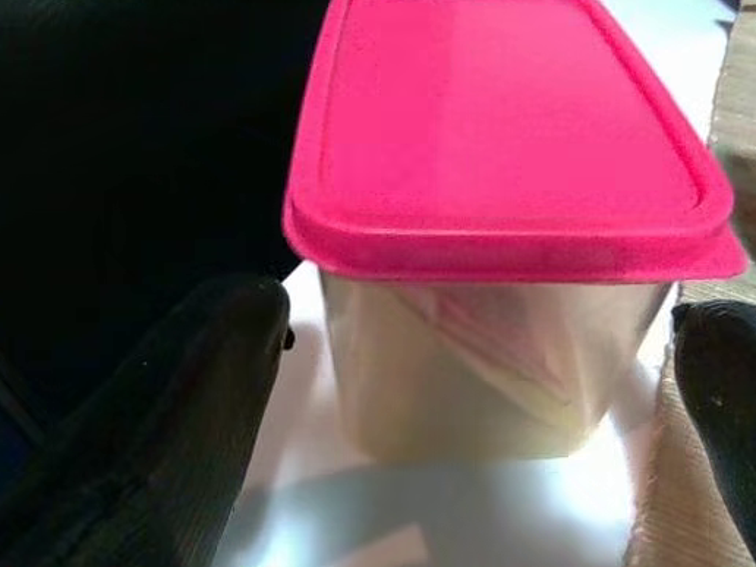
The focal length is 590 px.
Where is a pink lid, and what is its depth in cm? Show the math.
Pixel: (491, 135)
Opposite edges: (298, 131), (693, 131)
Apparent size = 693 - 298 = 395 px
Physical size ~ 6.6 cm
Distance = focal length * physical size / apparent size = 590 * 6.6 / 395 = 9.9 cm
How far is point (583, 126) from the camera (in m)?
0.101
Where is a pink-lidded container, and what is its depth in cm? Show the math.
Pixel: (504, 191)
Opposite edges: (284, 221), (727, 221)
Apparent size = 727 - 284 = 443 px
Physical size ~ 6.0 cm
Distance = focal length * physical size / apparent size = 590 * 6.0 / 443 = 8.0 cm
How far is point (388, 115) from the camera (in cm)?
10.2
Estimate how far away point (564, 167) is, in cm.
9.1
